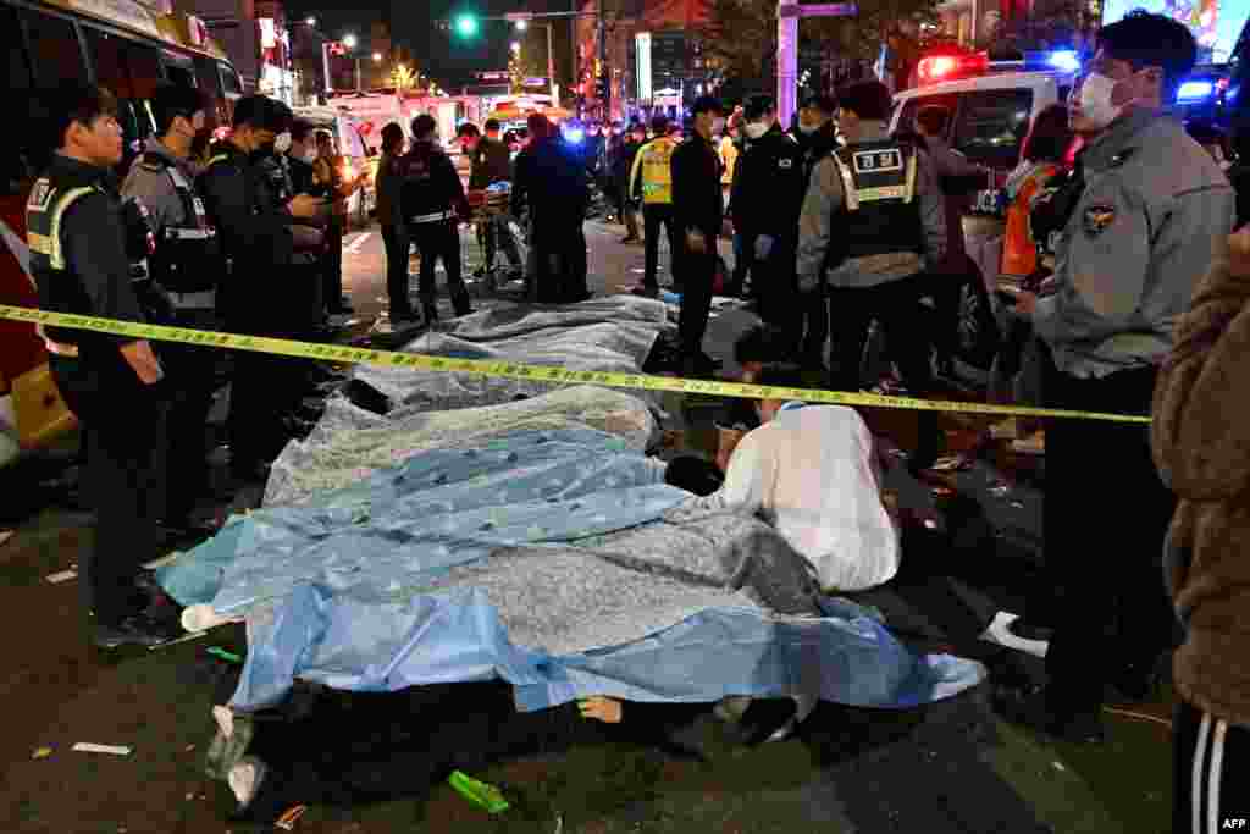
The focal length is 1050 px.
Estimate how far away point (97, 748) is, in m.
3.520
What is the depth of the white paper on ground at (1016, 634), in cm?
405.9
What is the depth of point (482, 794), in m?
3.158
